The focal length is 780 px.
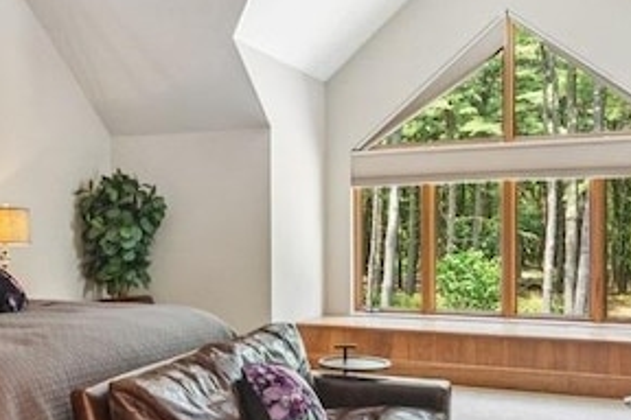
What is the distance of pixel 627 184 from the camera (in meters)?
6.66

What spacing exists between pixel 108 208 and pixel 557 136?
3700 millimetres

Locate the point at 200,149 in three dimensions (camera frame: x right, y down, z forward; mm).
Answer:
(-962, -497, 6416)

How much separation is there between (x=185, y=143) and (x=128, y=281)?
1247 mm

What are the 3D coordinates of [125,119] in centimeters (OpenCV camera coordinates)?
(-161, -77, 649)

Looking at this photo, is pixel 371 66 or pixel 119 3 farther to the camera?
pixel 371 66

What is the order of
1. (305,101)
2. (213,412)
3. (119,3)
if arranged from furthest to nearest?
(305,101)
(119,3)
(213,412)

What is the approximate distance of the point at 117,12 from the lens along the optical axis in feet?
18.3

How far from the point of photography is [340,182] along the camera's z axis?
723cm

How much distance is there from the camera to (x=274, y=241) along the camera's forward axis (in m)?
6.24

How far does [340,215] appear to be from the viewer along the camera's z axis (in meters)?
7.25

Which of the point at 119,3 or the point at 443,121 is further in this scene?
the point at 443,121

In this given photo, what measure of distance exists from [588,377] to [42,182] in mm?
4248

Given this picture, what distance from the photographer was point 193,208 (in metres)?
6.45

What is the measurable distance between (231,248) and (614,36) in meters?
3.37

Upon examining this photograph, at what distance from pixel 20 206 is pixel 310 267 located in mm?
2594

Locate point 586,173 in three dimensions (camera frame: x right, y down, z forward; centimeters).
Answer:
(211, -27, 669)

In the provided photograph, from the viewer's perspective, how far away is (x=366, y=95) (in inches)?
281

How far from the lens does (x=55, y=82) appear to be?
236 inches

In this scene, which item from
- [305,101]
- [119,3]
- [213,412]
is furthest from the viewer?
[305,101]

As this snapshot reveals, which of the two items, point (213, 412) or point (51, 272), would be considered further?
point (51, 272)

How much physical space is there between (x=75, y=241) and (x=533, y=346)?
3.61m

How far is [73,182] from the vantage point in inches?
242
